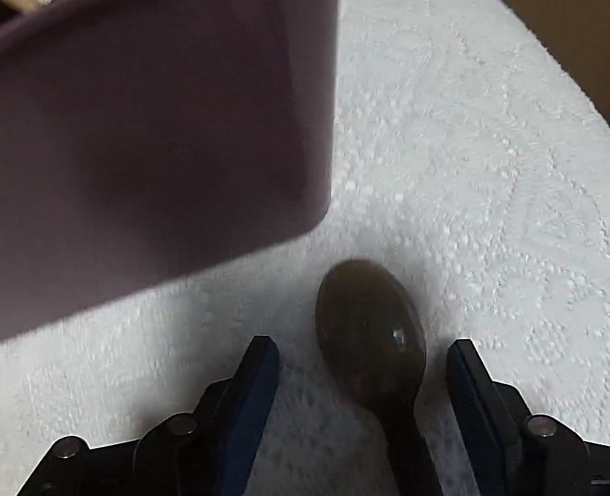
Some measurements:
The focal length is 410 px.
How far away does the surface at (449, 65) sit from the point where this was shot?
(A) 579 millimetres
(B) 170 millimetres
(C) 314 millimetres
B
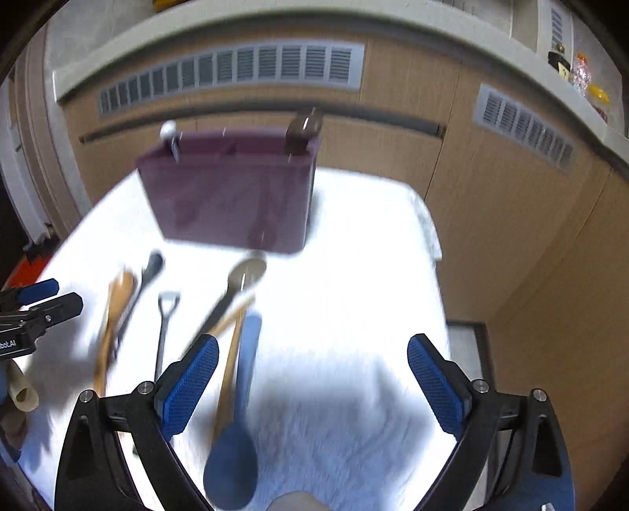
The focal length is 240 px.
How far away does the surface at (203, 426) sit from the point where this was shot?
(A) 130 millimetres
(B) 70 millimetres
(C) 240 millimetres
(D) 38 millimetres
A
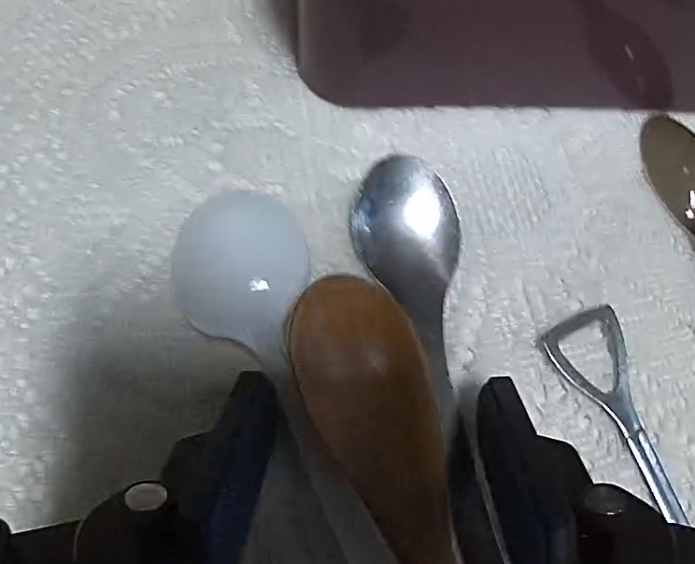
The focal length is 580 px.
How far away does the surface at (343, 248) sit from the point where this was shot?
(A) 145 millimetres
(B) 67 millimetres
A
